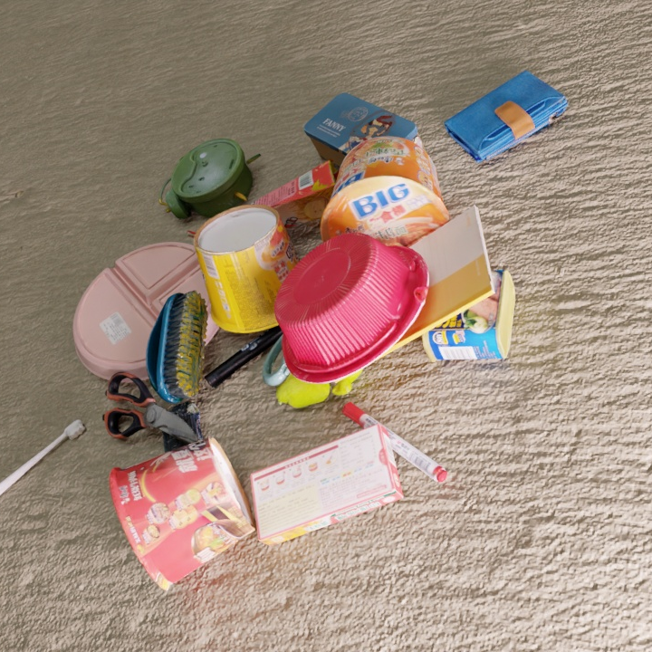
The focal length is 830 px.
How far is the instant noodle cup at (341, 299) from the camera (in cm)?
89.4
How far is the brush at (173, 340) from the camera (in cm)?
102.1
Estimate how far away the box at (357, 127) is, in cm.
113.5
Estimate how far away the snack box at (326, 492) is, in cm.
85.4
